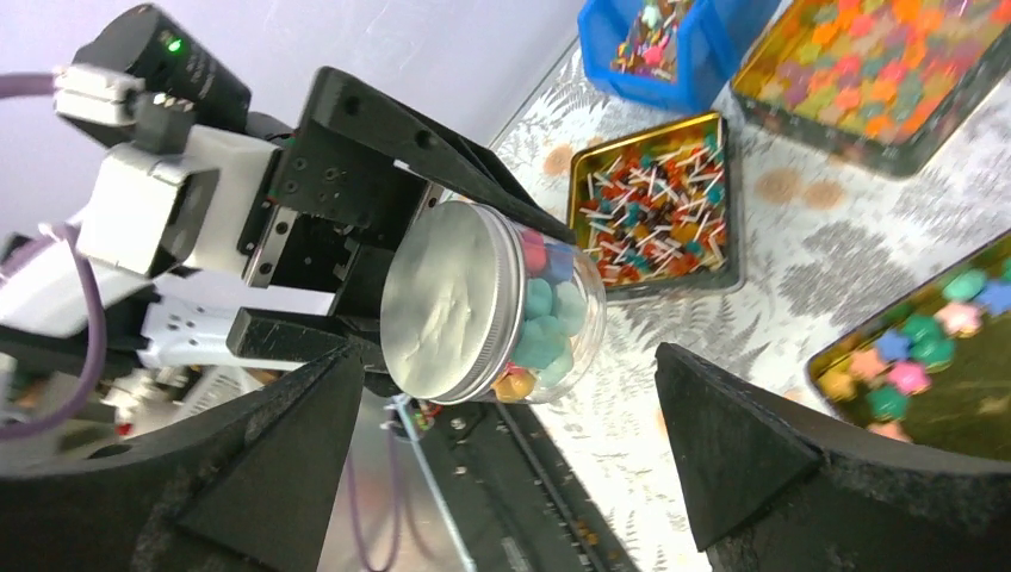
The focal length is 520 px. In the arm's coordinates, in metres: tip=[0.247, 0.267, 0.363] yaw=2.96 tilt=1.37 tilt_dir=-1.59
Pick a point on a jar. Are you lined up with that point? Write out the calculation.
Jar: at (501, 312)
Spot straight below the gripper: (794, 466)
Offset right in the picture: about -0.020 m
Offset up in the picture: about 0.025 m
Picture right, in the arm's axes = (cos(yaw), sin(yaw)) = (cos(2.96), sin(2.96)) = (-0.984, 0.181)
Picture up, in the arm's axes = (-sin(yaw), cos(yaw)) = (-0.181, -0.984)
Move = offset right * picture right + offset up * picture up = -0.020 * (-0.984, 0.181) + 0.025 * (-0.181, -0.984) = (0.015, -0.028) m
New position = tip + move = (0.247, 0.267) + (0.015, -0.028) = (0.262, 0.239) m
Length of the move = sqrt(0.015^2 + (-0.028)^2) = 0.032 m
Lined up (within 0.02 m)? 0.032 >= 0.02, so no
